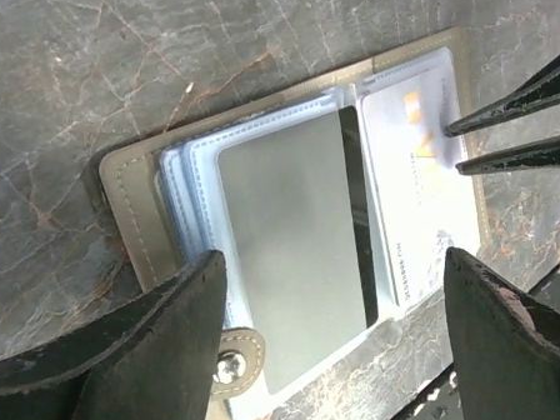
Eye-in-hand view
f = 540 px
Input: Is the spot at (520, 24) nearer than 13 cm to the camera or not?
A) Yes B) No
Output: B
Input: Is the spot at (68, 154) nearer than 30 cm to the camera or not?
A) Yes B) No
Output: A
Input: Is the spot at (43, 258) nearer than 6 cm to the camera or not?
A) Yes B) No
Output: B
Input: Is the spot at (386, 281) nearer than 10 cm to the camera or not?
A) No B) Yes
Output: A
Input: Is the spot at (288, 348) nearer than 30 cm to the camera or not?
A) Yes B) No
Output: A
